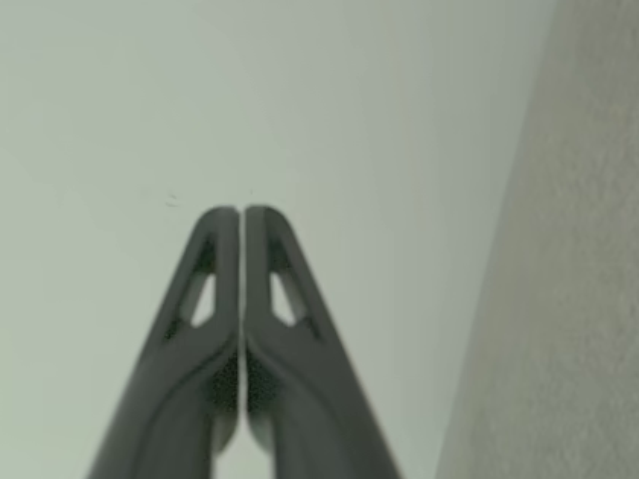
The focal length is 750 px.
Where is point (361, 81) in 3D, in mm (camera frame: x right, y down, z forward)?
(31, -120, 561)

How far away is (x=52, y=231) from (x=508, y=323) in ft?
1.252

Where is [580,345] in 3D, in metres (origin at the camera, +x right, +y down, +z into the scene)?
(0.108, 0.044, 0.327)

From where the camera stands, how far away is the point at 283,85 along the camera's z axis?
21.88 inches

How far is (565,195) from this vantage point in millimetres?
340

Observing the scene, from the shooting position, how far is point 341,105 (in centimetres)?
56.9

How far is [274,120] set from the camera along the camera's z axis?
57.0 centimetres

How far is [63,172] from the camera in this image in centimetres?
58.0

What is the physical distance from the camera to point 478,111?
1.906ft

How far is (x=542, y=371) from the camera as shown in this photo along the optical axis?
0.368 metres

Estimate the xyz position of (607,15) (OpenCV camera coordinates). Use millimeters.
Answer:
(113, -88, 299)

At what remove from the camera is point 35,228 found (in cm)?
60.5

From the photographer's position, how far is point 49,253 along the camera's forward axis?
2.034 feet

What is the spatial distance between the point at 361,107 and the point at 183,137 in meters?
0.140

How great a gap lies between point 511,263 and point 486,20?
216 millimetres
